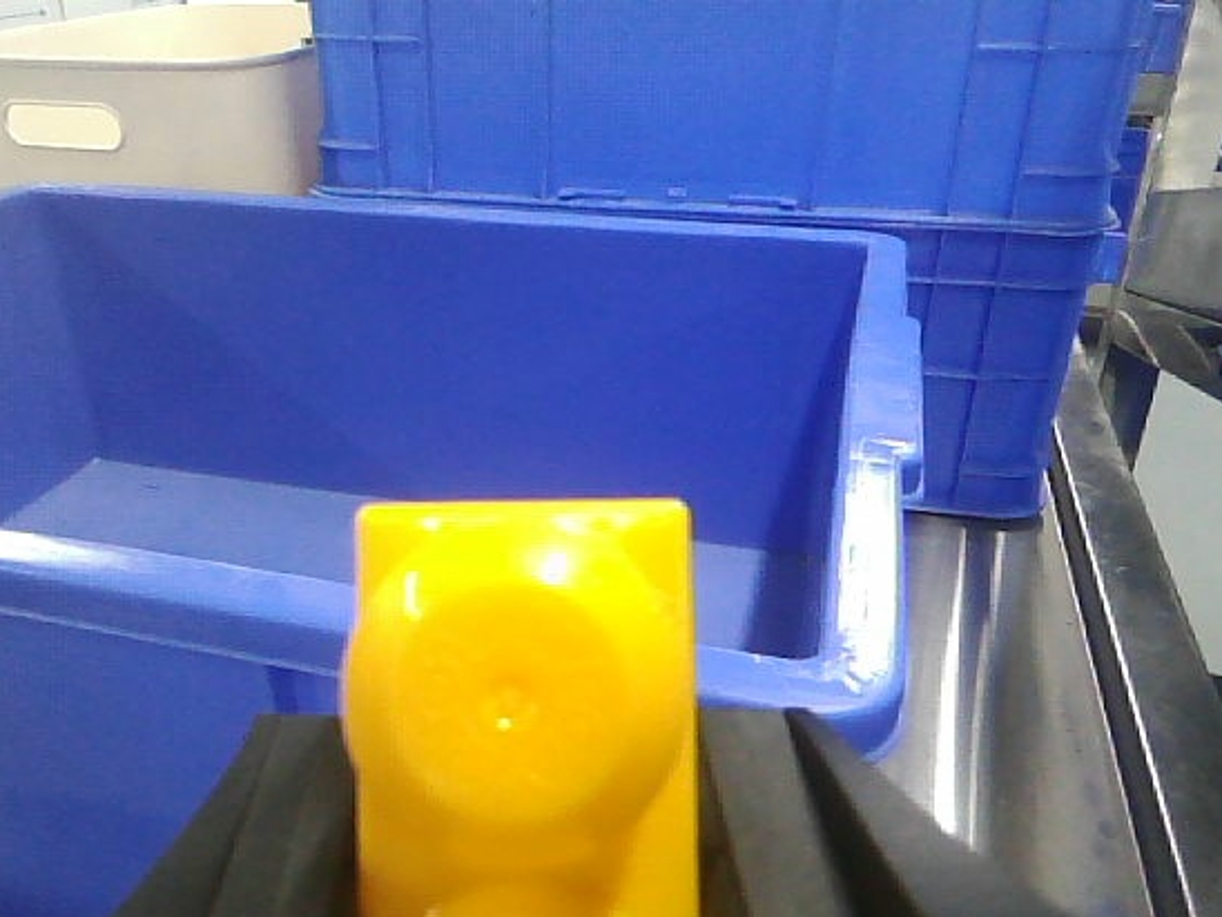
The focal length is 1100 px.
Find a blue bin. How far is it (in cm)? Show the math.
Location: (959, 110)
Opposite edges: (326, 114), (1124, 114)
Apparent span = 1124 - 326 = 798 px
True span ≈ 40.2 cm
Depth = focal length × true span / apparent span = 1100 × 40.2 / 798 = 55.4 cm
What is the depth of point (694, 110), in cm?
56.2
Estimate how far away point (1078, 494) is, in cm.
61.7
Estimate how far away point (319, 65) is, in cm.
60.4
